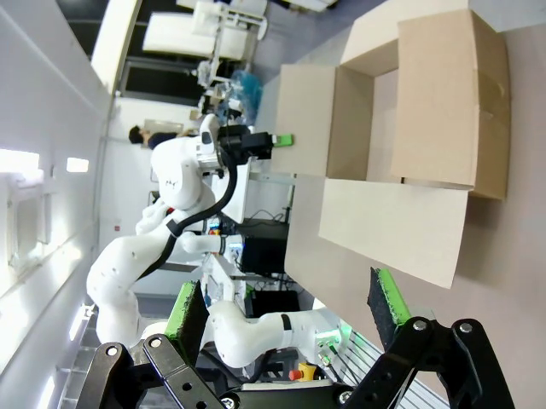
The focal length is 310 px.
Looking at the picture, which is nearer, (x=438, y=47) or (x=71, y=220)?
(x=438, y=47)

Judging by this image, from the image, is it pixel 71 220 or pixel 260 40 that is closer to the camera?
pixel 71 220

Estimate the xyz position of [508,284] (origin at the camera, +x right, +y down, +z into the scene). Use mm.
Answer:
(326, 103, 336)

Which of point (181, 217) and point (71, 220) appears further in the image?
point (71, 220)

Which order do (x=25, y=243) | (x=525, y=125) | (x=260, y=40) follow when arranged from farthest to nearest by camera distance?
1. (x=260, y=40)
2. (x=25, y=243)
3. (x=525, y=125)

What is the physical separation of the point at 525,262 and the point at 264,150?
0.559 m

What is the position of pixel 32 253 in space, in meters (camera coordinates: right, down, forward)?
(-2.256, 0.407, 2.267)

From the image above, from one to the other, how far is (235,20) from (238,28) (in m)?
0.159

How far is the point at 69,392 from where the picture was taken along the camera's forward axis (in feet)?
8.438

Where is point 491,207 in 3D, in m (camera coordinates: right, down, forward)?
(0.319, -0.004, 0.376)

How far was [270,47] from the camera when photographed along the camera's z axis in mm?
3597

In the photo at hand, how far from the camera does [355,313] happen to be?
0.665 metres

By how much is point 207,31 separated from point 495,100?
4.248 metres

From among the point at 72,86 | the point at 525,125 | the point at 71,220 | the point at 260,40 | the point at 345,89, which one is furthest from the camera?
the point at 260,40

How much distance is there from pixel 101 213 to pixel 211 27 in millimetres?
3033

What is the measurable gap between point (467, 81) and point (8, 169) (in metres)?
2.737

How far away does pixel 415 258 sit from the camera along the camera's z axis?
39.1 centimetres

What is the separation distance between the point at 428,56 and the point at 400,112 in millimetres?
92

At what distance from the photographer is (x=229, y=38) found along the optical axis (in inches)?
153.61

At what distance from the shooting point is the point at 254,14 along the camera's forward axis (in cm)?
366.5

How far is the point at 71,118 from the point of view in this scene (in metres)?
2.808

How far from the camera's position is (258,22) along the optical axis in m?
3.729

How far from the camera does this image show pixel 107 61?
154.27 inches
